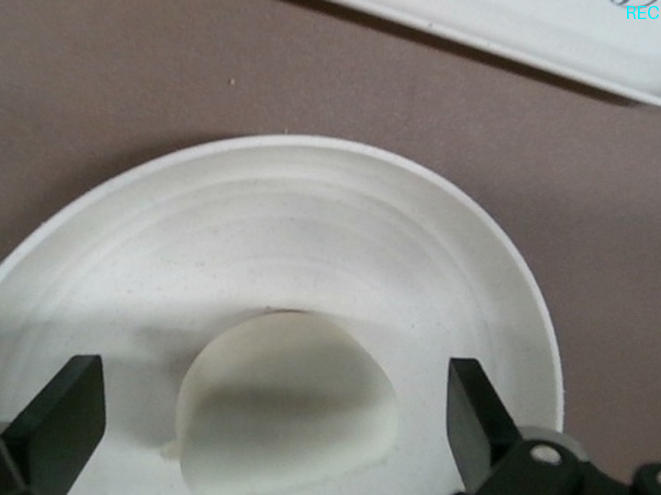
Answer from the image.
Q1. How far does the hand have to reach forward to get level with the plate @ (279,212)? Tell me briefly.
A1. Roughly 0.9 inches ahead of the tips.

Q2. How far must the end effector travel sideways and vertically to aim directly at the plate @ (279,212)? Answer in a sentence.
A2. Adjust 0.0 inches to the right and 1.9 inches up.

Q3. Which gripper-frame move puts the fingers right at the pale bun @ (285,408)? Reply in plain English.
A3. 0.1 inches to the right, 0.2 inches down and 0.1 inches forward in the gripper frame.

